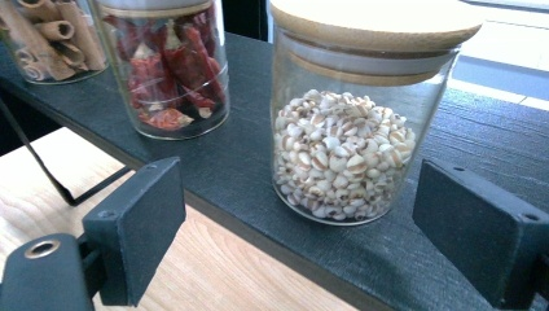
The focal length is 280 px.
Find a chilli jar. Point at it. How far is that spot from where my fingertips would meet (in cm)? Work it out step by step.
Where the fingertips would meet: pixel (296, 171), depth ≈ 11.2 cm
Chilli jar: pixel (172, 71), depth ≈ 15.3 cm
Forward = object depth - fingertip depth = 15.3 - 11.2 = 4.1 cm
Right of the fingertips ≈ -6.4 cm
Down from the fingertips ≈ -5.2 cm
Straight-line distance = √(forward² + right² + down²) = √(4.1² + (-6.4)² + (-5.2)²) = 9.2 cm
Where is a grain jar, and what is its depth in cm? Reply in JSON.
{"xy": [350, 130], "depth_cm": 10.2}
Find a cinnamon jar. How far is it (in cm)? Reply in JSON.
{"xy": [51, 33], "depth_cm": 20.7}
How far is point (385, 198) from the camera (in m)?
0.122
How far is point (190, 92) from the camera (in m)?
0.164
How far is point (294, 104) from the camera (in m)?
0.109
